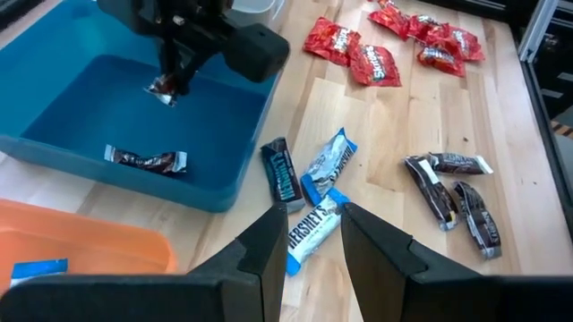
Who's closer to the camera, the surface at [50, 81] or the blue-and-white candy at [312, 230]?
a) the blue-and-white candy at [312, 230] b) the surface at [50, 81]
a) the blue-and-white candy at [312, 230]
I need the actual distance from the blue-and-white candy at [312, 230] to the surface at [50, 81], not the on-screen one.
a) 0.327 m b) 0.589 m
a) 0.327 m
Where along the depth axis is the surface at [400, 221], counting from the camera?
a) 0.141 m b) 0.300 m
b) 0.300 m
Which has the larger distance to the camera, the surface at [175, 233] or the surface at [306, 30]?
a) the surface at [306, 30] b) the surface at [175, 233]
a) the surface at [306, 30]
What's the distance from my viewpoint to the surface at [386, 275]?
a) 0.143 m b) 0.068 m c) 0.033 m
b) 0.068 m
